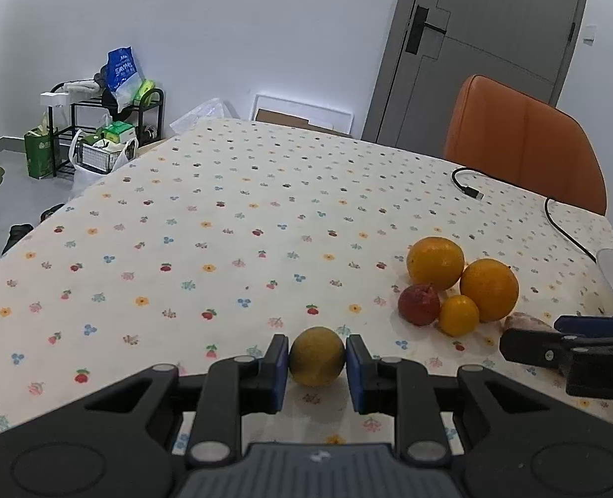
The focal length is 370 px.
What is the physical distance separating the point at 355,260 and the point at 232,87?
162.9 cm

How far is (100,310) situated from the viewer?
169mm

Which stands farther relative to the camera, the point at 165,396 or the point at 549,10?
the point at 549,10

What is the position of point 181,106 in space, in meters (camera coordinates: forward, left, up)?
(1.692, 0.634, 0.719)

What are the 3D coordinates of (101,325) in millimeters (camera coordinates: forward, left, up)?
(162, 103, -37)

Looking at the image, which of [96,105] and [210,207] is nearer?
[210,207]

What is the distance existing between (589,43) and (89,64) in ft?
8.316

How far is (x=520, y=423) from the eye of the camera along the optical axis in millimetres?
60

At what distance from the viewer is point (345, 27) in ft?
4.700

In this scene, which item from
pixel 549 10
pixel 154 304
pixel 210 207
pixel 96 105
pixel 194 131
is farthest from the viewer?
pixel 96 105

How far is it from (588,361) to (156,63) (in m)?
1.970

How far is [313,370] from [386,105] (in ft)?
5.428

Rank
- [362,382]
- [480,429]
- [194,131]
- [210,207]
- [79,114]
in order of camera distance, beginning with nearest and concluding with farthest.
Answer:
[480,429], [362,382], [210,207], [194,131], [79,114]

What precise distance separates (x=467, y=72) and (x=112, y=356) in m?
1.769

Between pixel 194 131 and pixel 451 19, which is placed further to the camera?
pixel 451 19

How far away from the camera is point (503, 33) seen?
1316mm

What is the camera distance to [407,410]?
0.075 m

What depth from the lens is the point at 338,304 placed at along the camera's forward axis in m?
0.213

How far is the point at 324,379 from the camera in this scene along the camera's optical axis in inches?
5.68

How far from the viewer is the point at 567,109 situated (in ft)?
4.377

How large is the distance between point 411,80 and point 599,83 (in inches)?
34.75

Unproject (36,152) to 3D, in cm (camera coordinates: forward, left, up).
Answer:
(158.7, 149.0, 53.7)

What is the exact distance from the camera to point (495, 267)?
8.29 inches
